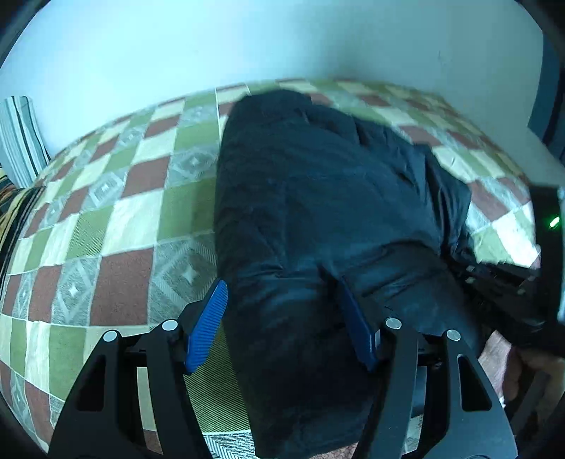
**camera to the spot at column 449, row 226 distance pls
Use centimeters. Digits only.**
17

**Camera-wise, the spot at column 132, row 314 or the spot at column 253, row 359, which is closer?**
spot at column 253, row 359

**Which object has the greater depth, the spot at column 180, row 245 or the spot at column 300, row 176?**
spot at column 180, row 245

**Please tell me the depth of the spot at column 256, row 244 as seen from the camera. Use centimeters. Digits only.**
13

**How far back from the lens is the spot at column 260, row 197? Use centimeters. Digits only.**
15

